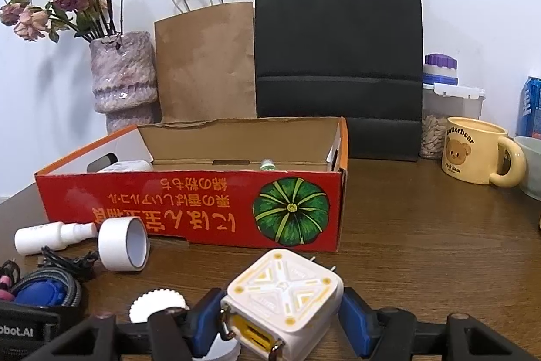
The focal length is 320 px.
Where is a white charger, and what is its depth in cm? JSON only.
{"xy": [284, 307], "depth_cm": 11.8}
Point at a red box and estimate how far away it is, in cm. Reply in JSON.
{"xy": [194, 205], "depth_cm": 26.1}
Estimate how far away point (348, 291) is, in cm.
12.6
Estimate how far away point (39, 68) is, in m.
0.632
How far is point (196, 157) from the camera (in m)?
0.491
